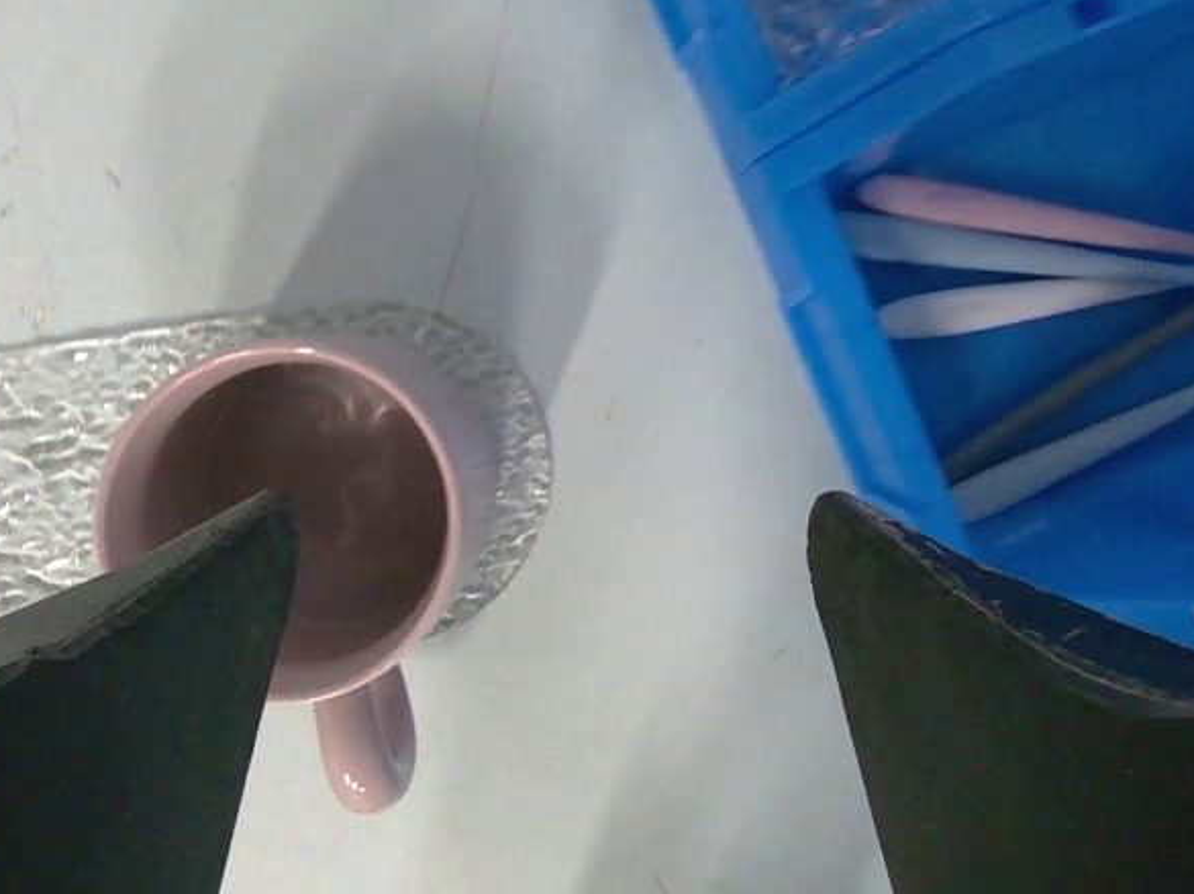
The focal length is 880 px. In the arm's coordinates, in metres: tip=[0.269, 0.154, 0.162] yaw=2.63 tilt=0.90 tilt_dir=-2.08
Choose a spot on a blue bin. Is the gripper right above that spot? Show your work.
Blue bin: at (1166, 98)
Going straight down, the gripper lands at: (550, 463)
Error right in the image ≈ 0.218 m
Error up in the image ≈ 0.128 m
Image right, in the arm's axes = (cos(yaw), sin(yaw)) = (cos(2.63), sin(2.63)) = (-0.872, 0.490)
Image up, in the arm's axes = (-sin(yaw), cos(yaw)) = (-0.490, -0.872)
Move = error right × image right + error up × image up = 0.218 × (-0.872, 0.490) + 0.128 × (-0.490, -0.872) = (-0.253, -0.005) m
Target = tip + move = (0.269, 0.154) + (-0.253, -0.005) = (0.016, 0.149) m
Distance to move = √((-0.253)² + (-0.005)²) = 0.253 m
Lined up (within 0.02 m)? 0.253 ≥ 0.02, so no
